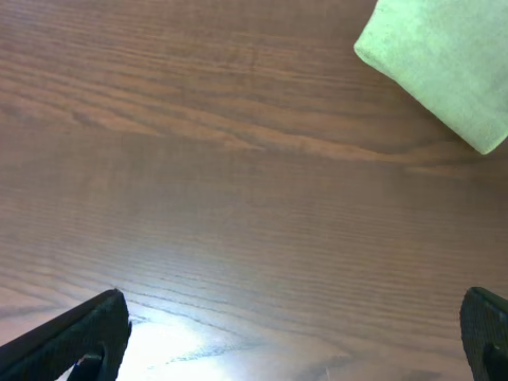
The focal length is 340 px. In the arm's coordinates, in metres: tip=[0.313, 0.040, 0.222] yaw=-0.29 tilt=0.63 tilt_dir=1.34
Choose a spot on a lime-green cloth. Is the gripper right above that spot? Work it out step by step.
Lime-green cloth: pixel (459, 49)
Spot straight below the gripper: (300, 275)
Error right in the image ≈ 0.158 m
Error up in the image ≈ 0.219 m
Image right, in the arm's axes = (cos(yaw), sin(yaw)) = (cos(-0.29), sin(-0.29)) = (0.958, -0.286)
Image up, in the arm's axes = (-sin(yaw), cos(yaw)) = (0.286, 0.958)
Move = error right × image right + error up × image up = 0.158 × (0.958, -0.286) + 0.219 × (0.286, 0.958) = (0.214, 0.165) m
Target = tip + move = (0.313, 0.040) + (0.214, 0.165) = (0.527, 0.205) m
Length of the move = √(0.214² + 0.165²) = 0.270 m
Lined up (within 0.02 m)? 0.270 ≥ 0.02, so no
